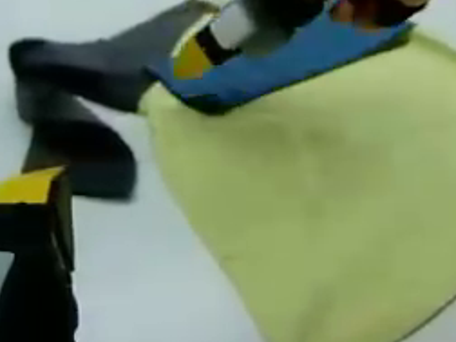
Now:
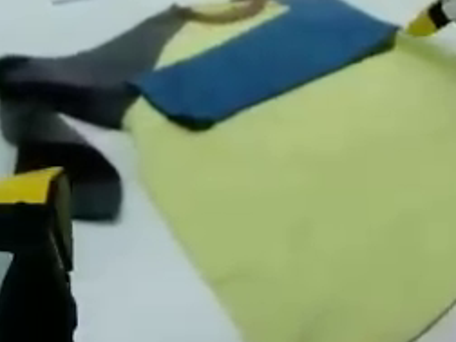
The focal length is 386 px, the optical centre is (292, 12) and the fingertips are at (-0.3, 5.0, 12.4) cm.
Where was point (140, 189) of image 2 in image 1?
[154, 170]
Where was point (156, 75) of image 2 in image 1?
[173, 62]
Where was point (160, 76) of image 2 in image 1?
[176, 64]
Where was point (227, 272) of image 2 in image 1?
[236, 252]
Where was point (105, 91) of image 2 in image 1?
[122, 76]
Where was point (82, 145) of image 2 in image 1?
[98, 125]
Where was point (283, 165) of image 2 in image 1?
[296, 151]
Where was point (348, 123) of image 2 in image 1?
[361, 114]
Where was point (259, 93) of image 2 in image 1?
[275, 81]
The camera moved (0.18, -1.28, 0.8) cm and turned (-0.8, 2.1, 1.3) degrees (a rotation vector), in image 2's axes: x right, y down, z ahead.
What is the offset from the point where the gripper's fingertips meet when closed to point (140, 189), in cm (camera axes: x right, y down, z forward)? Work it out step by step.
Same point in image 1: (154, 170)
Lens distortion: too large to triangulate
Depth by eye ≈ 22.9 cm
Right of the camera ≈ -10.4 cm
Down from the camera ≈ 12.1 cm
Offset = (right, down, depth) - fingertips = (-10.4, 12.1, 22.9) - (-0.3, 5.0, 12.4) = (-10.1, 7.1, 10.5) cm
Between the fingers? no
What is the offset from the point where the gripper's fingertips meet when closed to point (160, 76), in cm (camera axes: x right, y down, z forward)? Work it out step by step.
Same point in image 1: (176, 64)
Lens distortion: too large to triangulate
Depth by eye ≈ 33.7 cm
Right of the camera ≈ -12.2 cm
Down from the camera ≈ 5.9 cm
Offset = (right, down, depth) - fingertips = (-12.2, 5.9, 33.7) - (-0.3, 5.0, 12.4) = (-11.9, 0.9, 21.3) cm
Between the fingers? no
